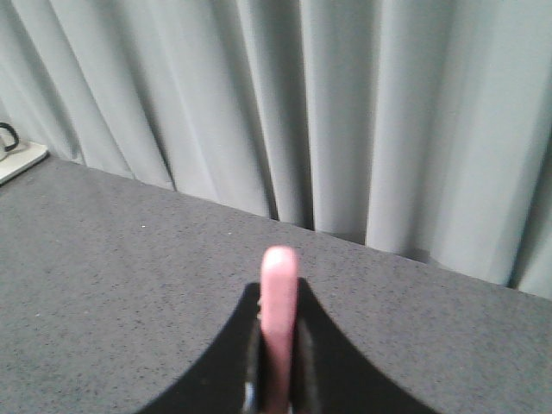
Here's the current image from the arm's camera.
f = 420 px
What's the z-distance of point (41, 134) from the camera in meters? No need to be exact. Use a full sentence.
Seen from the camera, point (41, 134) lies at a depth of 0.88 meters.

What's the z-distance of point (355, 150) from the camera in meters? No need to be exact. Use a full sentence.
Seen from the camera, point (355, 150) lies at a depth of 0.57 meters.

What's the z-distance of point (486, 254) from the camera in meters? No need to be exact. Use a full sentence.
Seen from the camera, point (486, 254) lies at a depth of 0.53 meters.

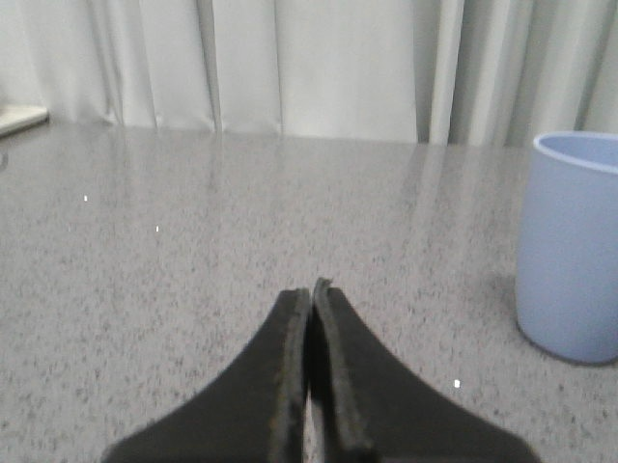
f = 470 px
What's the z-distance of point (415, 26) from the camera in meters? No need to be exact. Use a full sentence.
Seen from the camera, point (415, 26) lies at a depth of 0.62 meters.

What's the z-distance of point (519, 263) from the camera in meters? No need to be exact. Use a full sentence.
Seen from the camera, point (519, 263) lies at a depth of 0.26 meters.

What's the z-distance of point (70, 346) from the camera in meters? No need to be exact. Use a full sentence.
Seen from the camera, point (70, 346) lies at a depth of 0.24 meters.

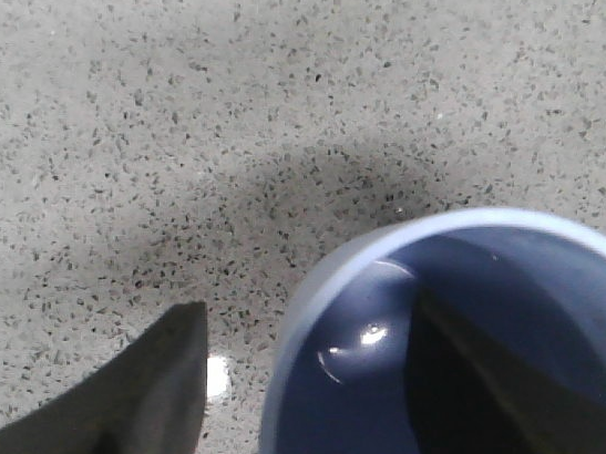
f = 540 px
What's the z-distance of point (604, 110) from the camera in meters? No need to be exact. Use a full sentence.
Seen from the camera, point (604, 110) lies at a depth of 0.20 meters.

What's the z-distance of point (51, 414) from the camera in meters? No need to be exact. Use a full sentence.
Seen from the camera, point (51, 414) lies at a depth of 0.08 meters.

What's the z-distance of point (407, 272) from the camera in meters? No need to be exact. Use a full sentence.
Seen from the camera, point (407, 272) lies at a depth of 0.19 meters.

